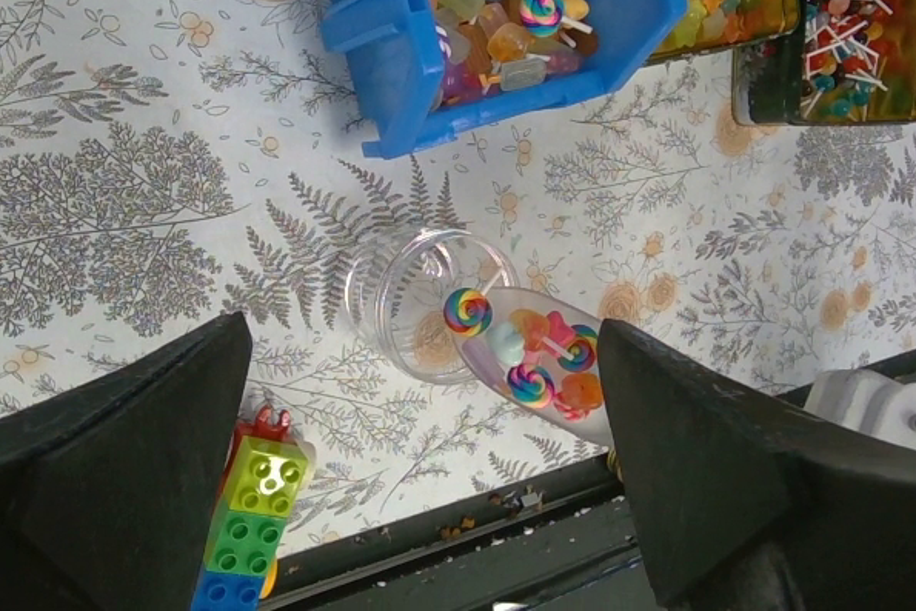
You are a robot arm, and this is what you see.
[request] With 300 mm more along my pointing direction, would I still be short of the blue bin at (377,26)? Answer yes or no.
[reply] no
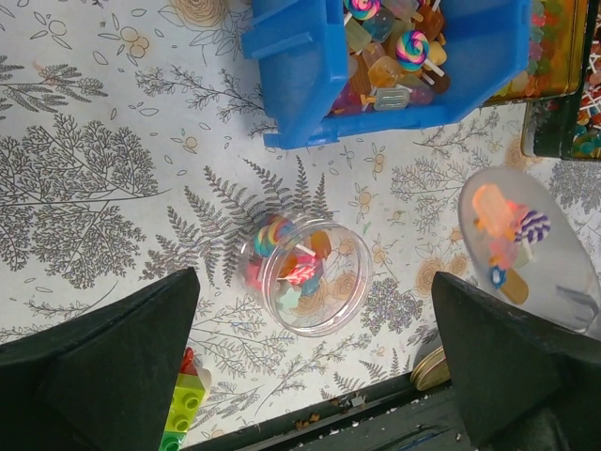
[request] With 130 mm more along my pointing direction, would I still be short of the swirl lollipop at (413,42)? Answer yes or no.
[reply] yes
